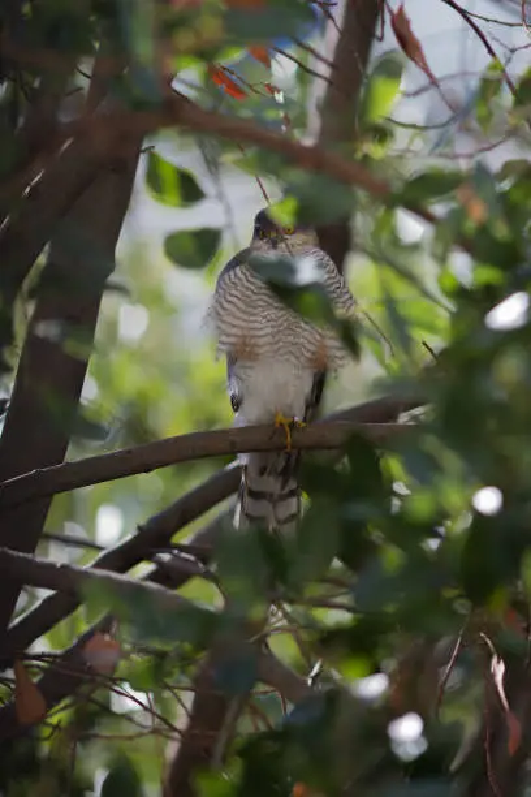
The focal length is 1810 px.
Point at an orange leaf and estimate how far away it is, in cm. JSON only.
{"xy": [27, 697], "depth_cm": 139.9}
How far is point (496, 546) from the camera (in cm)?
107.0
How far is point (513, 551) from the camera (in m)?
1.071
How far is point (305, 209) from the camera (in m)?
1.116
